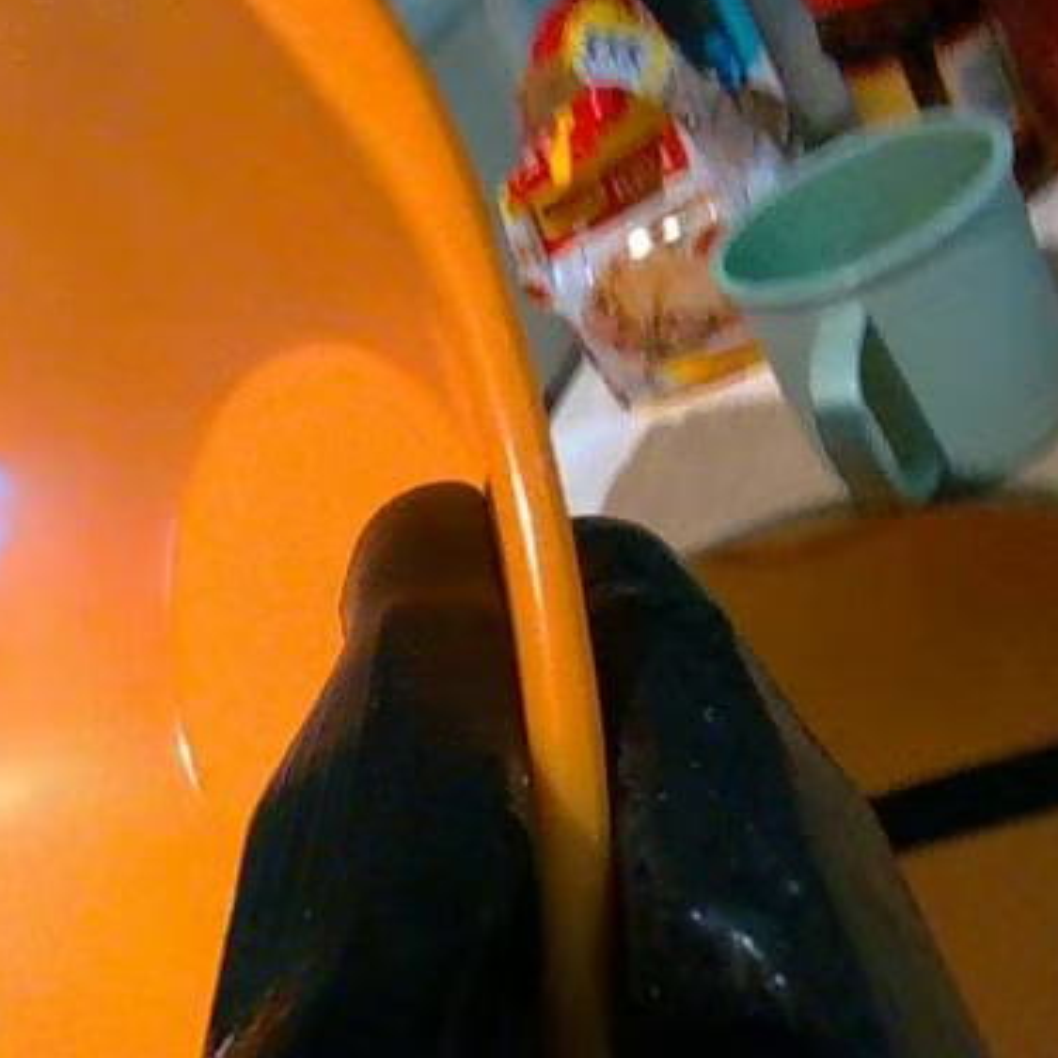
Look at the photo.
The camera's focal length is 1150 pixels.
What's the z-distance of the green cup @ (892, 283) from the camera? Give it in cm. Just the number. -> 27.4
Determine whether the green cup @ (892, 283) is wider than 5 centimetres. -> yes
